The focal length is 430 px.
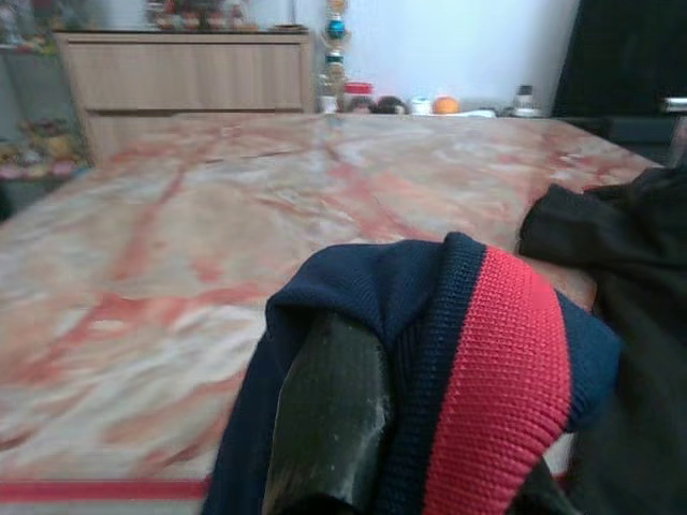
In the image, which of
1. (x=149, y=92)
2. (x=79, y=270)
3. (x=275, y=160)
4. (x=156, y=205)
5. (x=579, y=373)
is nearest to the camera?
(x=579, y=373)

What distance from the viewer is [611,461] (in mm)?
187

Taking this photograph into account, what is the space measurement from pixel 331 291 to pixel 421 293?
1.6 centimetres

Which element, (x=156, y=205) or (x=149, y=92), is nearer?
(x=156, y=205)

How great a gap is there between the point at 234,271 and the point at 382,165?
32.6 centimetres

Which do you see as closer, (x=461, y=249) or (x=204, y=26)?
(x=461, y=249)

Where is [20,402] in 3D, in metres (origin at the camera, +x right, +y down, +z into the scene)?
(-0.162, 0.071, 0.214)

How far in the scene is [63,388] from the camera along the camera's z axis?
0.729 feet

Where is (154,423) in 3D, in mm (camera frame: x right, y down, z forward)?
(-91, 77, 205)

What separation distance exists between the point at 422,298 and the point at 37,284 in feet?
1.112

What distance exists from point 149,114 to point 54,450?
102.6 cm

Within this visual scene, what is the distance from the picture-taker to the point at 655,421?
200 mm

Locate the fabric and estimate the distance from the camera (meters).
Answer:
(473,353), 0.060 meters

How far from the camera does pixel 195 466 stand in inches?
7.34

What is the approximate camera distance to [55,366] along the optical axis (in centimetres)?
23.6

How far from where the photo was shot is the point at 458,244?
2.93 inches

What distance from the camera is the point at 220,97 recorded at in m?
1.026

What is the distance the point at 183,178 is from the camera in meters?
0.534
